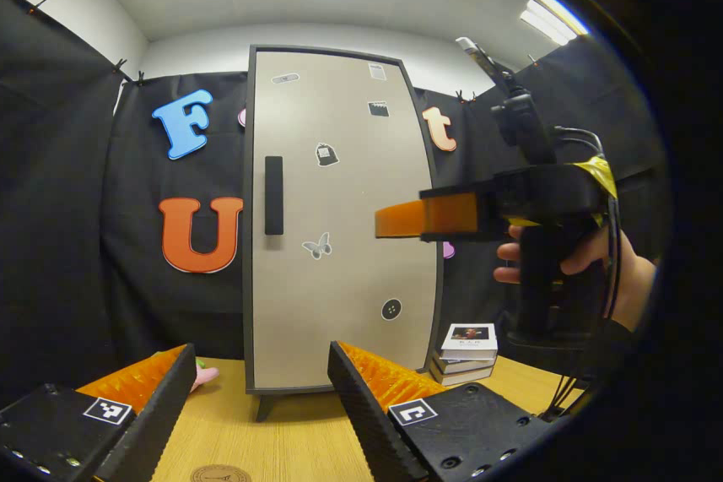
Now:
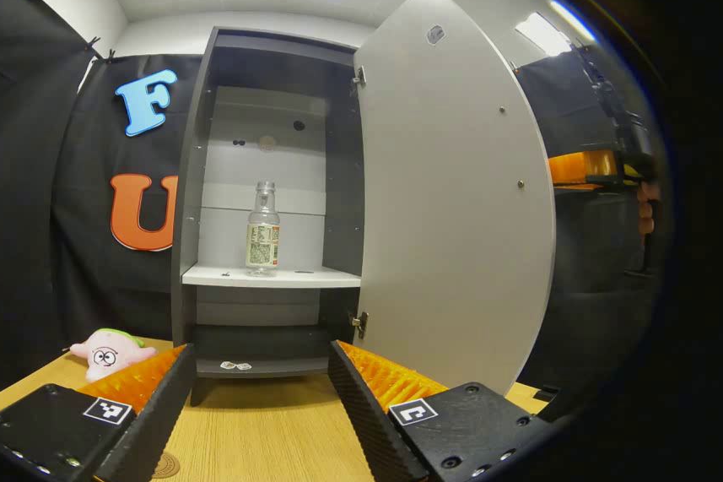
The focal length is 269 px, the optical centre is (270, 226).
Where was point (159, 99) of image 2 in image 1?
[198, 120]
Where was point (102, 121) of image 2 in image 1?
[143, 146]
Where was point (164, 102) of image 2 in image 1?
[203, 123]
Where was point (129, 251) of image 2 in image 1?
[183, 275]
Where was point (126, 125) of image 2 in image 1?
[168, 148]
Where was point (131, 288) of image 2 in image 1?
[187, 309]
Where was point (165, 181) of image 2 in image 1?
[214, 204]
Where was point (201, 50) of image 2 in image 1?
[235, 68]
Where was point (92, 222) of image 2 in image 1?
[143, 247]
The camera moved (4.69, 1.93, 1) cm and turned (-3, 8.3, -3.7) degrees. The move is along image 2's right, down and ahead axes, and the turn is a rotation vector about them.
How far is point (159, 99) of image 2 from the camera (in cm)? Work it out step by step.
Same point in image 1: (198, 120)
Lens distortion: too large to triangulate
Depth ≈ 89.9 cm
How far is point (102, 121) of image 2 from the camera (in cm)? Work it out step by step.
Same point in image 1: (143, 146)
Lens distortion: too large to triangulate
Depth ≈ 82.8 cm
